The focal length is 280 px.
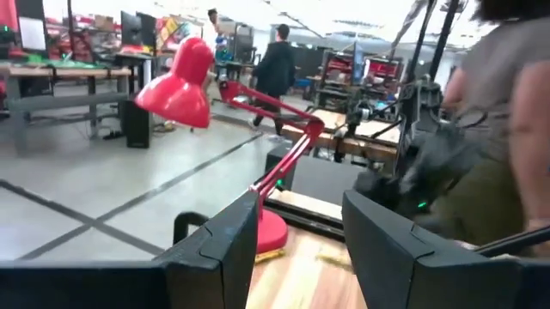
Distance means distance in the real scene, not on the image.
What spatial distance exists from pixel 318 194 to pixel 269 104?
3.736 ft

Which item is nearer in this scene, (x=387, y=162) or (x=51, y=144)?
(x=387, y=162)

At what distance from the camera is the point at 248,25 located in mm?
5345

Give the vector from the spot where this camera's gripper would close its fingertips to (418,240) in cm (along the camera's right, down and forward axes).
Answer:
(2.4, 0.1, -4.3)

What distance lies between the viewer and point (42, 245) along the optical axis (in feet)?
5.57

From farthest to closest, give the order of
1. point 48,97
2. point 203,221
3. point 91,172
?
1. point 48,97
2. point 91,172
3. point 203,221

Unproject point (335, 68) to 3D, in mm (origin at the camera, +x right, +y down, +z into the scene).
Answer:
(805, -1212, 3802)

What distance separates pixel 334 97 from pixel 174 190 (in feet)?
6.13

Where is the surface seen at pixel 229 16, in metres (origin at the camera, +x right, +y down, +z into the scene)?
(-0.916, -2.693, 5.320)

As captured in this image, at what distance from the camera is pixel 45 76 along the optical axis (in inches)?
114.13

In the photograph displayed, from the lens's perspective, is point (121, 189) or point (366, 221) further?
point (121, 189)

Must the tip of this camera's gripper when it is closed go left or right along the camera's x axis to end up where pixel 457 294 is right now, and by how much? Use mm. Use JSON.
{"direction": "right", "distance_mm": 22}

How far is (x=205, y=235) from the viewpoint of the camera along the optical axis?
6.9cm

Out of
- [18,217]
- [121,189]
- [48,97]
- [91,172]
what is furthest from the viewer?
[48,97]

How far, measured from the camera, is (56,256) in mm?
1631

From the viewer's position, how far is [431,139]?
1.222 feet

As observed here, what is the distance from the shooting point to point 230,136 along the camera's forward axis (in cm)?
440.8

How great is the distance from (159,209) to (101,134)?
209.5 cm

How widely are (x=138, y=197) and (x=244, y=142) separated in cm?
207.1

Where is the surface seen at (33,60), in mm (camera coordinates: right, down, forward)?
(-2541, -1009, 2883)

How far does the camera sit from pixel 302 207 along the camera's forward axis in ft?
2.62

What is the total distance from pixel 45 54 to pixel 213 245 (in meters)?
3.88

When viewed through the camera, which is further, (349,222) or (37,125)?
(37,125)

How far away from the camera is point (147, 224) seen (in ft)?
6.69

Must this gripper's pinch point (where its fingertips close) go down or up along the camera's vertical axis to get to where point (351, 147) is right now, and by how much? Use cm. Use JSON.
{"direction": "up", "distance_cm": 7.6}

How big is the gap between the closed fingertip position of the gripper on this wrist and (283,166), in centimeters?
53.7

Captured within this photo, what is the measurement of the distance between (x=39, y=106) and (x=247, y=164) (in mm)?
2274
